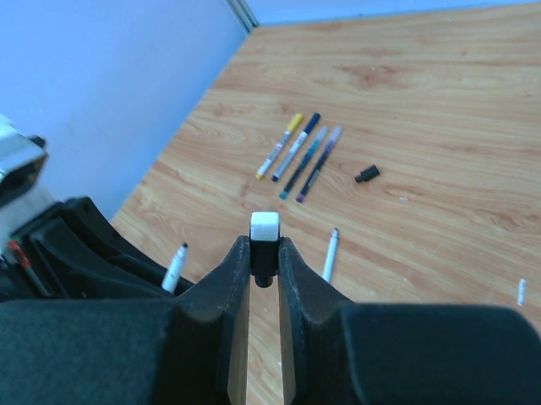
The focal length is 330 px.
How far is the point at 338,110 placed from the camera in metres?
0.557

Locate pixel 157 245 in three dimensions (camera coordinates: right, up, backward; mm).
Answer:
(-209, -86, -622)

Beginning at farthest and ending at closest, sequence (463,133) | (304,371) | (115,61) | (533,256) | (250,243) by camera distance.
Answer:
(115,61), (463,133), (533,256), (250,243), (304,371)

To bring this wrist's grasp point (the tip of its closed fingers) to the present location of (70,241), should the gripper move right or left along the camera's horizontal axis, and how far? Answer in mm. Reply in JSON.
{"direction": "left", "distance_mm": 132}

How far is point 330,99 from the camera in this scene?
0.582 m

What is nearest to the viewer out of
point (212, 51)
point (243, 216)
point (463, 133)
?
point (463, 133)

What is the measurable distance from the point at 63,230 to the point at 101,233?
0.029 m

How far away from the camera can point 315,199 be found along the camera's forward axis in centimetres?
48.7

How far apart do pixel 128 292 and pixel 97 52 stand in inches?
25.39

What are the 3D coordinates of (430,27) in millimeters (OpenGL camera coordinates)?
(273, 291, -546)

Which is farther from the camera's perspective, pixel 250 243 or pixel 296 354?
pixel 250 243

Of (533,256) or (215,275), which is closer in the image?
(215,275)

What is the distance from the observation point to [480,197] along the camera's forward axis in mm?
371

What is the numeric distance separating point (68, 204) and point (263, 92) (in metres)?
0.527

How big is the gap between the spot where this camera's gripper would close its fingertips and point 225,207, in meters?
0.436

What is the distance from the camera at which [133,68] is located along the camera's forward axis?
2.461 ft

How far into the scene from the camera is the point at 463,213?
0.371 m

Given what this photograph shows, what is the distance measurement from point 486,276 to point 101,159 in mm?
768

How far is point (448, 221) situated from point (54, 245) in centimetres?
38.4

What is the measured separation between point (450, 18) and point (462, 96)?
179mm

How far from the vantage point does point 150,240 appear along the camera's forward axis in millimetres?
643

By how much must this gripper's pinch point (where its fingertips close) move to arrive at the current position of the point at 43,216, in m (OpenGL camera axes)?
(-0.155, 0.008, -0.085)

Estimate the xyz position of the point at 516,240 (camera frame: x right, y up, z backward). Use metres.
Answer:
(0.254, -0.041, -0.333)

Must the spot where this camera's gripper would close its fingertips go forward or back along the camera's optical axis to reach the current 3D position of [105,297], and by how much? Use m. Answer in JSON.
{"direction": "forward", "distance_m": 0.090}

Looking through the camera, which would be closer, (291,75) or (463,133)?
(463,133)

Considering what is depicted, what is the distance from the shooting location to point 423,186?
41.2 centimetres

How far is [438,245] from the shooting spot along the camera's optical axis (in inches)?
14.51
